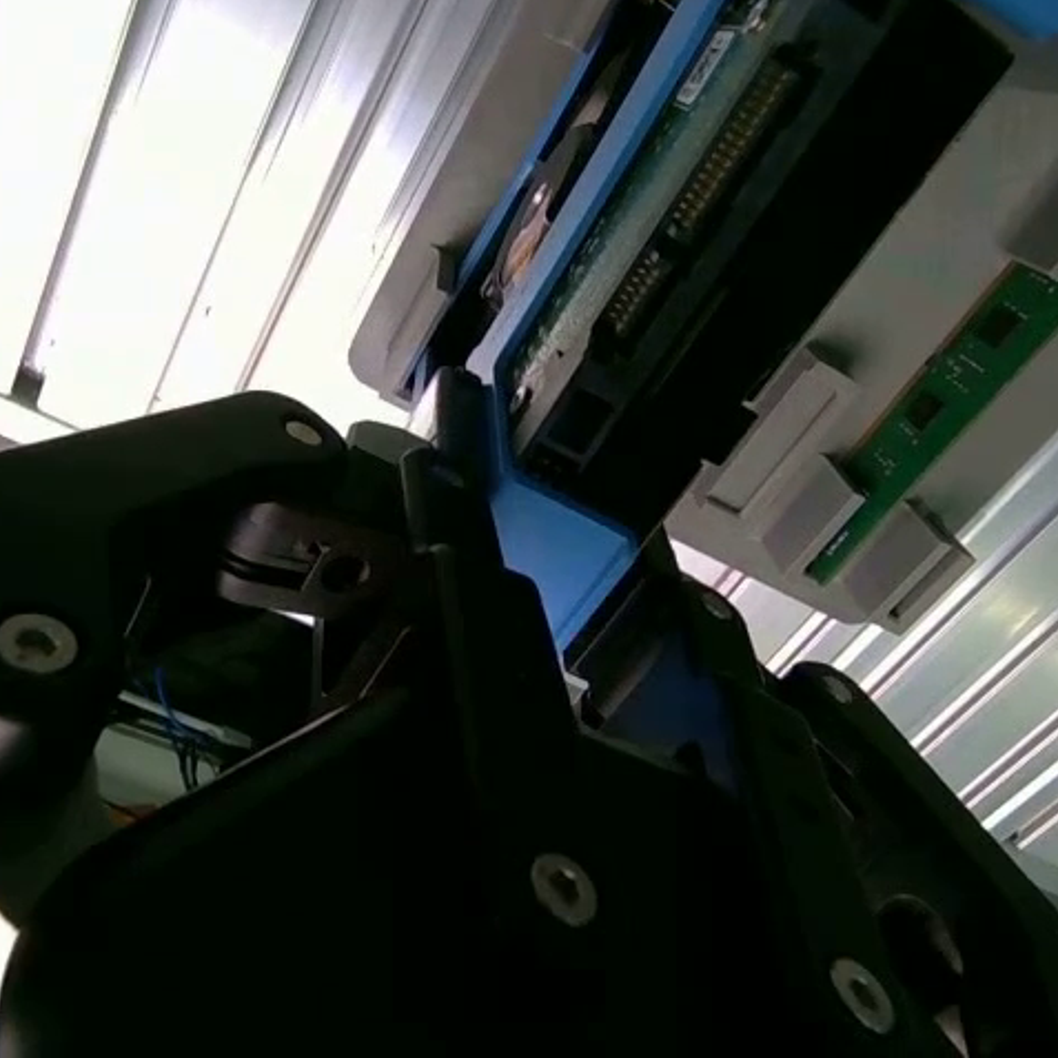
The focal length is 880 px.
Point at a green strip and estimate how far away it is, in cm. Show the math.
Pixel: (1028, 304)
Edge pixels: (949, 345), (1000, 391)
Size in the image = √((1000 − 949)² + (391 − 345)²) = 69 px
Actual size ≈ 2.0 cm
Distance = focal length × actual size / size in the image = 880 × 2.0 / 69 = 25.5 cm
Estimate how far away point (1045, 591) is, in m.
0.32
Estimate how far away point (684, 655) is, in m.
0.11
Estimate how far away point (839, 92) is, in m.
0.09
